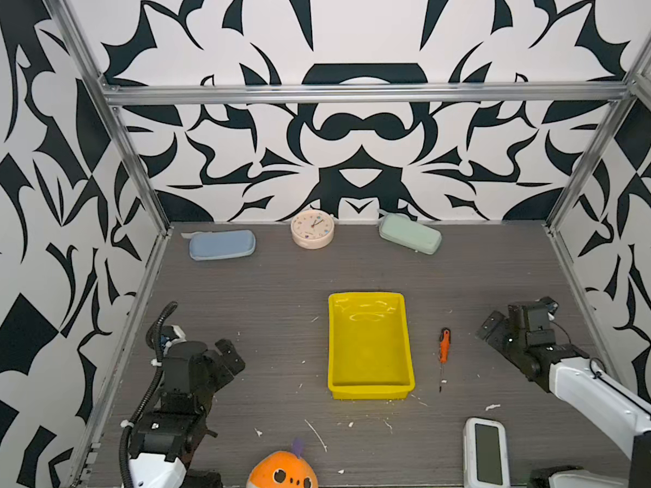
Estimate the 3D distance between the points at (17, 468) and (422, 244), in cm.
99.3
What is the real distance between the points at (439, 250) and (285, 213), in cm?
47.2
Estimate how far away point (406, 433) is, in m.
0.854
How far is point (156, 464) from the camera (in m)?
0.518
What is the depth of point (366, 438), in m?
0.851
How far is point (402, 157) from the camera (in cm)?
111.5
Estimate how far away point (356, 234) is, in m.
1.211
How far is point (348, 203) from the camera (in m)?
1.230
